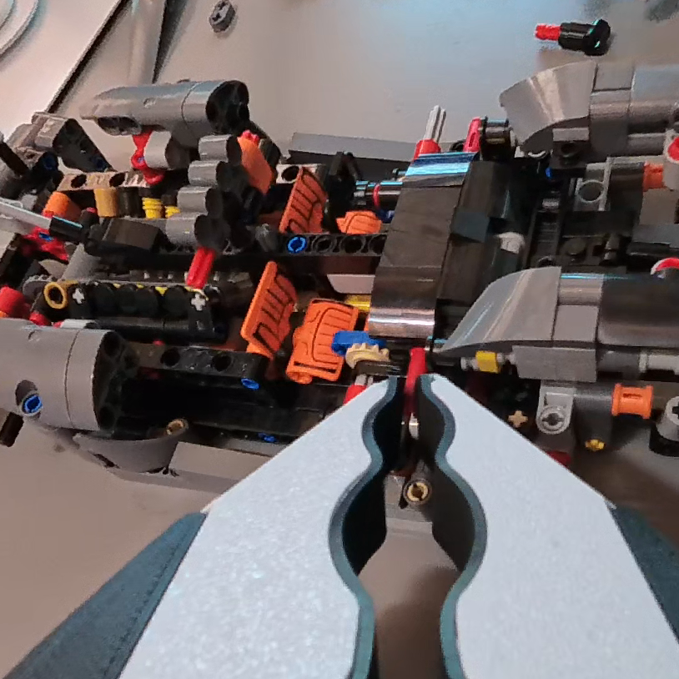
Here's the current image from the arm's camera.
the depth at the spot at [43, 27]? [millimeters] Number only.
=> 368
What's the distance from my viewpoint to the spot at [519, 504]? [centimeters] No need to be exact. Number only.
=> 9
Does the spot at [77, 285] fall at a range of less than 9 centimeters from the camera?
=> No.
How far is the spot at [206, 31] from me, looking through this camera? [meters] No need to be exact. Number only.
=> 0.33
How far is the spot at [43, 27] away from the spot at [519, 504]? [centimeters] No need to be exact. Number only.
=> 36
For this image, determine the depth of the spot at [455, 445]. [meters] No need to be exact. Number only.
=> 0.11
